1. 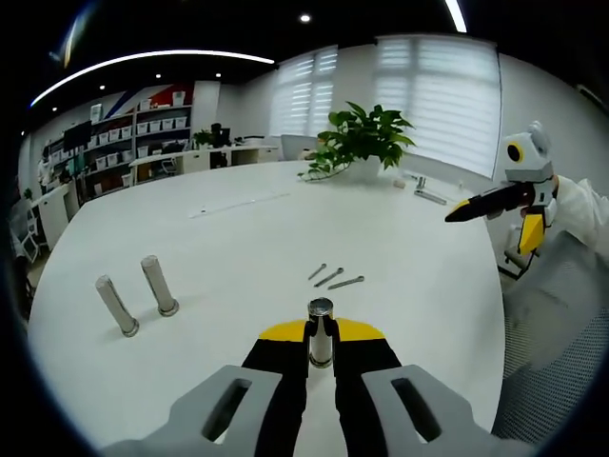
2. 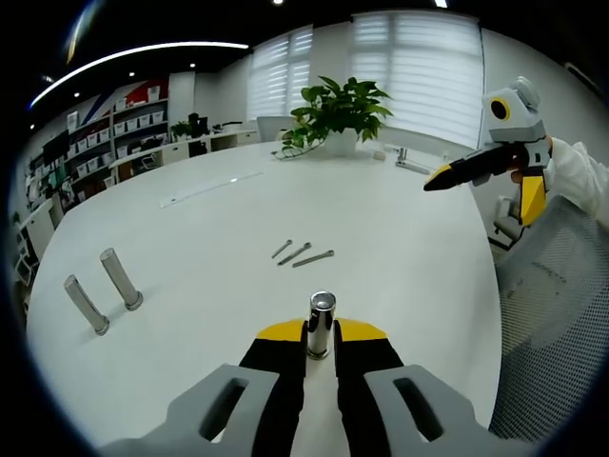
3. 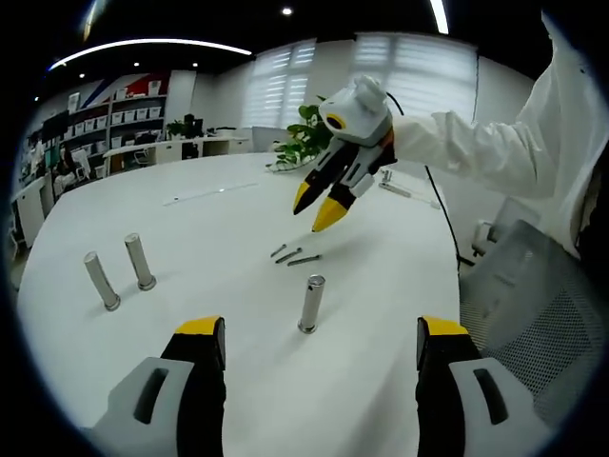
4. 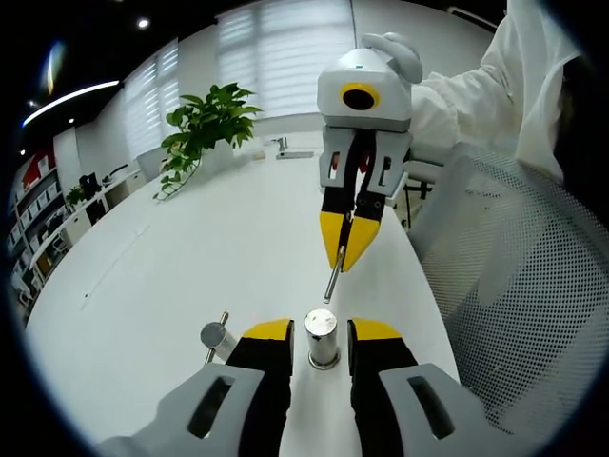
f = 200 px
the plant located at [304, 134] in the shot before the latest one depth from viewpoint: 81.8 cm
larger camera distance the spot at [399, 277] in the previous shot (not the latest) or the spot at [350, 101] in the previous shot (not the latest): the spot at [399, 277] in the previous shot (not the latest)
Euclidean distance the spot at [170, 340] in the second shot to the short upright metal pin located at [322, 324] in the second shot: 13.3 cm
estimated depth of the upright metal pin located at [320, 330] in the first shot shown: 10.5 cm
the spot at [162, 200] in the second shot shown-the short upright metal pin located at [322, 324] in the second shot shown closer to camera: the short upright metal pin located at [322, 324] in the second shot shown
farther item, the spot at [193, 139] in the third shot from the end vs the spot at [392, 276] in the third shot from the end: the spot at [193, 139] in the third shot from the end
